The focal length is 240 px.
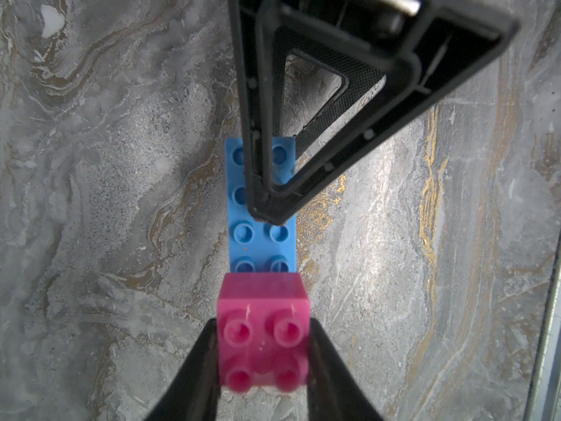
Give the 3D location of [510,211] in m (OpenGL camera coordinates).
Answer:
(0.176, 0.000, -0.193)

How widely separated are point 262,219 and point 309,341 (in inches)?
1.73

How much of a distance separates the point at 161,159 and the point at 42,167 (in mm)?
94

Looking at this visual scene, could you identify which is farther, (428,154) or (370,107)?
(428,154)

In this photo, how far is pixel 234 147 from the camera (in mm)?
101

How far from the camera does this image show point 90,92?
16.2 centimetres

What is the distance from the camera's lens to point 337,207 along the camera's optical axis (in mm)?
187

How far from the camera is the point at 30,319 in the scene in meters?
0.191

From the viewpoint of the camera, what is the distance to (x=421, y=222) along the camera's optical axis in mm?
192

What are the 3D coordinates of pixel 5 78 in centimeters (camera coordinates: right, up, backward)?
(-20.5, 9.2, -15.7)

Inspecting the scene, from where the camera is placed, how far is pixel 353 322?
0.204m

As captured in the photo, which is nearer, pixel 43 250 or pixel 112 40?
pixel 112 40

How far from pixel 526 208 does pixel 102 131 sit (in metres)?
0.329

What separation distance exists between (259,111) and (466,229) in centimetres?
19.5

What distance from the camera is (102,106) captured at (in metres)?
0.164

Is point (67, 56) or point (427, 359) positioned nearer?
point (67, 56)

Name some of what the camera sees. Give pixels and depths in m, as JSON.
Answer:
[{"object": "pink square brick", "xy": [261, 309], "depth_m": 0.079}, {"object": "light blue long brick", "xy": [261, 237], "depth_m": 0.104}]

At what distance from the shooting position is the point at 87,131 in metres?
0.167
